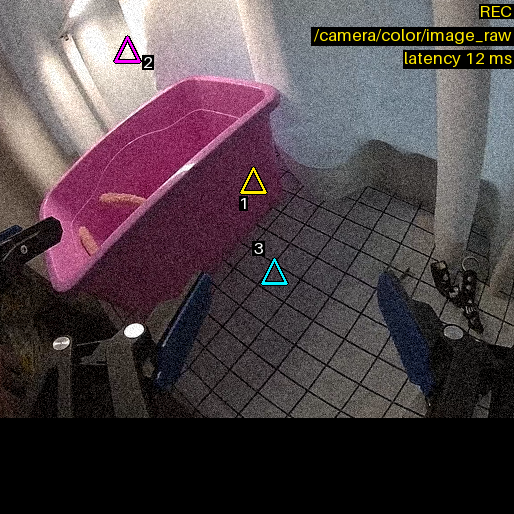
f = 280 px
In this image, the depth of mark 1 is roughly 37.8 cm.
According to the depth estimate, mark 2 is 53.5 cm from the camera.
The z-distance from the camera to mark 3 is 38.0 cm.
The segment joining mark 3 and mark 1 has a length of 13.0 cm.
